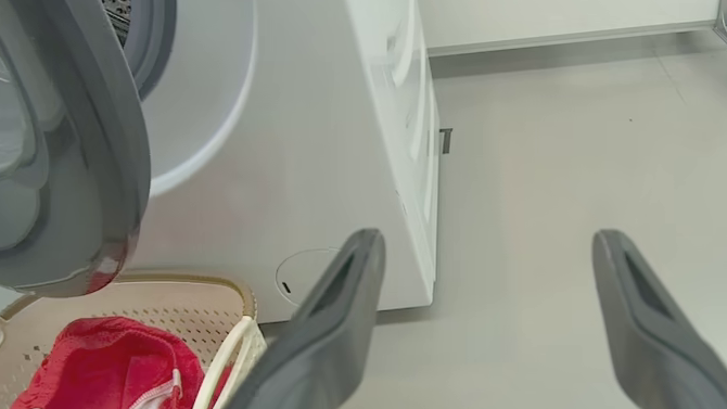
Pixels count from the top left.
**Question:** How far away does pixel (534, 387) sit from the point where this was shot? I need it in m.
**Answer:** 0.520 metres

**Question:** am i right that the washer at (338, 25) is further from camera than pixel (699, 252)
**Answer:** no

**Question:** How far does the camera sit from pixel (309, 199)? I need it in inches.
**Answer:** 20.2 inches

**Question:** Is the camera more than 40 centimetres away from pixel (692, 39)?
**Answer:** yes

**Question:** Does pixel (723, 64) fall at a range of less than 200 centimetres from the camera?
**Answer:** yes

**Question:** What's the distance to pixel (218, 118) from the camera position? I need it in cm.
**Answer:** 48.4 centimetres

